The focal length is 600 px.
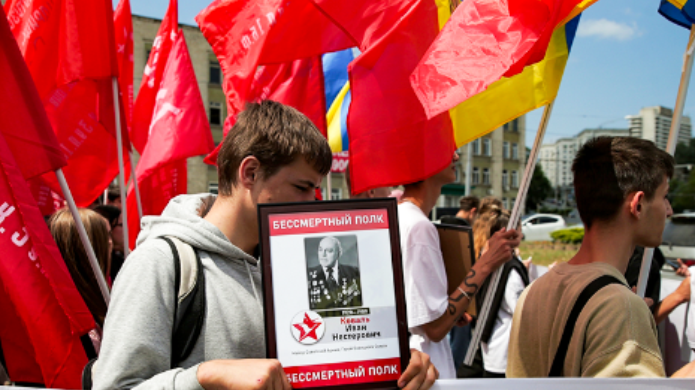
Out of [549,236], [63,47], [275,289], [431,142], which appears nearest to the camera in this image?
[275,289]

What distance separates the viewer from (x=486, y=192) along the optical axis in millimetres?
54772

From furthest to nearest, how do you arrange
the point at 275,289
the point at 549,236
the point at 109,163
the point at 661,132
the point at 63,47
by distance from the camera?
the point at 661,132, the point at 549,236, the point at 109,163, the point at 63,47, the point at 275,289

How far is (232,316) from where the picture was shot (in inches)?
61.9

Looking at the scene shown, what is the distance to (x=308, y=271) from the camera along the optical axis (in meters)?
1.48

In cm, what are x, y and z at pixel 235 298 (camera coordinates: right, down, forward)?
(-30, 28, 160)

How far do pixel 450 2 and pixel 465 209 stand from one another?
17.1 feet

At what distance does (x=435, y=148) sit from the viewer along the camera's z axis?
114 inches

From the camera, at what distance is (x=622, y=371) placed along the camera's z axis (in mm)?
1625

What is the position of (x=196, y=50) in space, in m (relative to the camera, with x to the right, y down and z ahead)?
(-8.63, -8.29, 34.83)

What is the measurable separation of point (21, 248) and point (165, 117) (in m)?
2.73

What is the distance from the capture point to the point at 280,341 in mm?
1416

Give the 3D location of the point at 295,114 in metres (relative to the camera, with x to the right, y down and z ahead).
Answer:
(-0.16, -0.25, 1.83)

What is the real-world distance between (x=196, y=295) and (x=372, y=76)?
1775 mm

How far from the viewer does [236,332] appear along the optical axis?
61.6 inches

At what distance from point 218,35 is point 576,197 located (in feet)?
9.64

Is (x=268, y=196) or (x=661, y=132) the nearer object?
(x=268, y=196)

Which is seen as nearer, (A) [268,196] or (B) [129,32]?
(A) [268,196]

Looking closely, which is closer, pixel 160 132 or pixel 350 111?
pixel 350 111

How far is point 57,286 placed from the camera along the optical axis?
6.94ft

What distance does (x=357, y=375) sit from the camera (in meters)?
1.46

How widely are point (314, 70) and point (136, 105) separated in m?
2.10

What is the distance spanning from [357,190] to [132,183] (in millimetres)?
2590
